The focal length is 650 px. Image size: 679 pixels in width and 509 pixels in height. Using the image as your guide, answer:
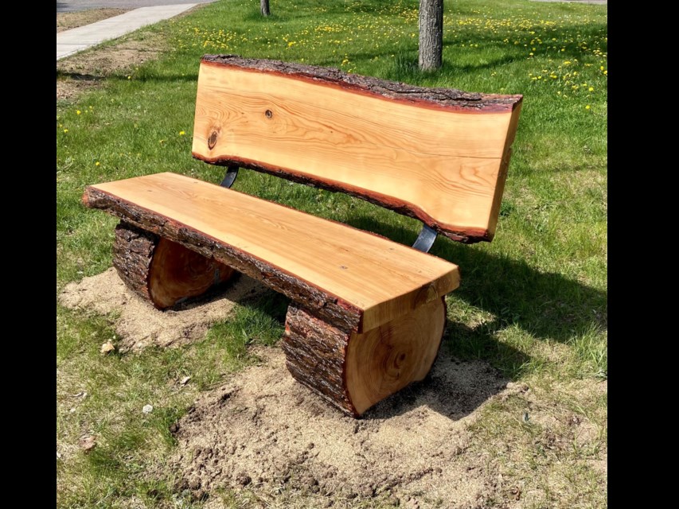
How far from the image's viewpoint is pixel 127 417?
2524mm

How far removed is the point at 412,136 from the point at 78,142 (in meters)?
3.93

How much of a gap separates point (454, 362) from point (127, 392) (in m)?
1.39

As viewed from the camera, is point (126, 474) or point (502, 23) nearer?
point (126, 474)

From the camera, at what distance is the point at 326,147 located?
289cm

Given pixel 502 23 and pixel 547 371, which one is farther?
pixel 502 23

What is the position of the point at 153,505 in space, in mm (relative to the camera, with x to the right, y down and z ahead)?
(-610, 823, 2120)

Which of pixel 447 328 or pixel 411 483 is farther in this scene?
pixel 447 328

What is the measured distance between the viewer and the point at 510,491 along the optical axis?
2155mm

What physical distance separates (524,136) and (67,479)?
415 cm

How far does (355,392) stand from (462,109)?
1.11 meters

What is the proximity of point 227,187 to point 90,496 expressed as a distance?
5.88ft

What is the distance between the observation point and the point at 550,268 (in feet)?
11.3

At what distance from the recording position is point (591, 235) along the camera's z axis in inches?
146

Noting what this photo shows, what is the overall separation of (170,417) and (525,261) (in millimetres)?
2041

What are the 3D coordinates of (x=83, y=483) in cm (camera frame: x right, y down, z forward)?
(-87, 78, 220)

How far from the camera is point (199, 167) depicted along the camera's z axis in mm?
4968

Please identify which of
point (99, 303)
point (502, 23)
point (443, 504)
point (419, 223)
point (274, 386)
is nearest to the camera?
point (443, 504)

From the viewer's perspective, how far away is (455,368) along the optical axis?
280 centimetres

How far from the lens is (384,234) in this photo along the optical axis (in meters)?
3.86

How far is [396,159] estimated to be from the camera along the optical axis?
103 inches

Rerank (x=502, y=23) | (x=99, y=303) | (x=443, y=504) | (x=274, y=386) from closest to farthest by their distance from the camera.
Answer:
(x=443, y=504) → (x=274, y=386) → (x=99, y=303) → (x=502, y=23)

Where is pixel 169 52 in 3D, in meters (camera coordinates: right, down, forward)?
(-2.52, -3.01, 9.61)
